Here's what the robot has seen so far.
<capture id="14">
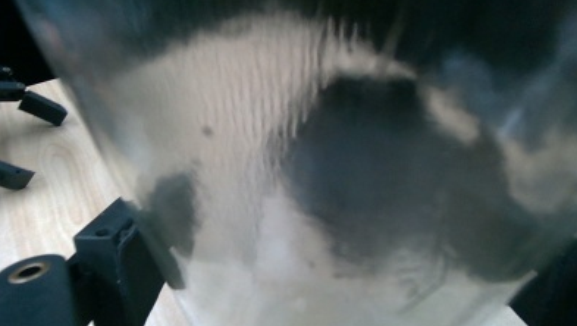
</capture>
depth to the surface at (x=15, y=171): 11 in
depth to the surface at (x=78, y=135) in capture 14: 13 in
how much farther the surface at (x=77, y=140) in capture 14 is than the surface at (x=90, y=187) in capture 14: 2 in
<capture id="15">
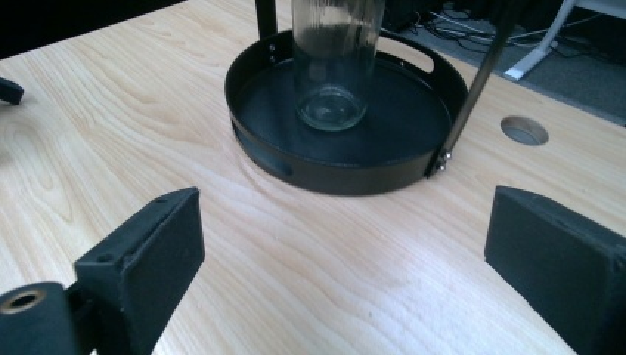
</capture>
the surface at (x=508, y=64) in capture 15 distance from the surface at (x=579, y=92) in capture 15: 13 in
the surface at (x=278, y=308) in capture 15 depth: 9 in
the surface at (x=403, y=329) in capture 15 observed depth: 9 in
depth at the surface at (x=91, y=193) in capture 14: 11 in
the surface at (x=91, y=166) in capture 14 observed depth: 12 in
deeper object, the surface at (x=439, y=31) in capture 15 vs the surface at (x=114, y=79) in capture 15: the surface at (x=439, y=31) in capture 15
